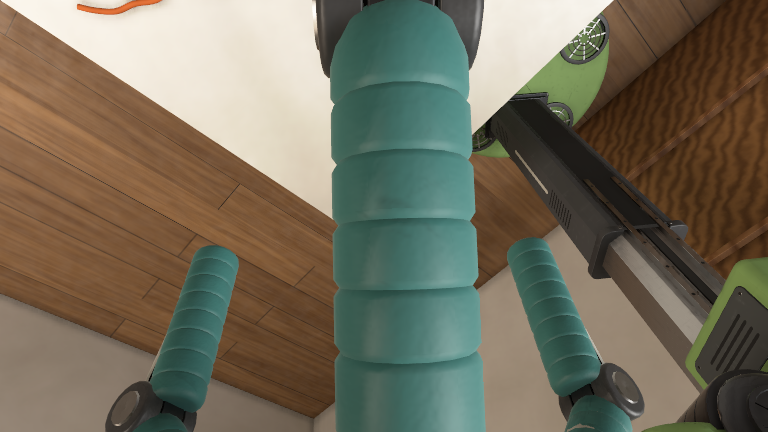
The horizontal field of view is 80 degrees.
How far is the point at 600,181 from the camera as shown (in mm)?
919

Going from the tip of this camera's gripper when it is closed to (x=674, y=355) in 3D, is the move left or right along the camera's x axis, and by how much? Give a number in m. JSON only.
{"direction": "right", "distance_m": 0.414}

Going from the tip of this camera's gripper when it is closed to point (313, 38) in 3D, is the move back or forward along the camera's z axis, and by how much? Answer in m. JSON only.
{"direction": "forward", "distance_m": 0.554}

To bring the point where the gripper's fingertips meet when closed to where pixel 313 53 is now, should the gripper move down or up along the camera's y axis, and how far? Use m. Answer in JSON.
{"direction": "up", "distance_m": 0.235}

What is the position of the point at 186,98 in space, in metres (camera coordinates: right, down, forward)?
(-0.305, -0.181, 0.714)

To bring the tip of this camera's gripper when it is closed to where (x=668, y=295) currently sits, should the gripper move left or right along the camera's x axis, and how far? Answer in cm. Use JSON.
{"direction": "right", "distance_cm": 41.7}

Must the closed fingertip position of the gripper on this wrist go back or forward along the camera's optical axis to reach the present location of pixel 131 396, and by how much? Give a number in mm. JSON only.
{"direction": "back", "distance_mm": 21}

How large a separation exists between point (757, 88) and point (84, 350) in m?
2.450

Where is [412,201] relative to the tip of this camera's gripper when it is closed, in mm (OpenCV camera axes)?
(5, 8, -92)

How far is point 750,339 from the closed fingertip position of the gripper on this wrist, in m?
0.477

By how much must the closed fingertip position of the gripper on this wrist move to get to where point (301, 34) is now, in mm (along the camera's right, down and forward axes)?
(-119, -257, 549)

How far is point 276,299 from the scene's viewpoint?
1962 mm

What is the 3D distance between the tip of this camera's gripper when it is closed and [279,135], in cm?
66.8

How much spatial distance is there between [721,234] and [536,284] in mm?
1213

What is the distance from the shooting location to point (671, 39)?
151.2cm

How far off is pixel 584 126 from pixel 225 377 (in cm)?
191.3

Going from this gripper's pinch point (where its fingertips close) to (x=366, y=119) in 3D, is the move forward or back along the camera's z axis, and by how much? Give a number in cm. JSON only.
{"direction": "back", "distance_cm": 9.0}

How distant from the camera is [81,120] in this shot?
144.9 cm

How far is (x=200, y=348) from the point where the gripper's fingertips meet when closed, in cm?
6.4

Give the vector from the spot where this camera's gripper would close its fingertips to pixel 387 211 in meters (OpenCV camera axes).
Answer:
(0.003, 0.009, -0.092)
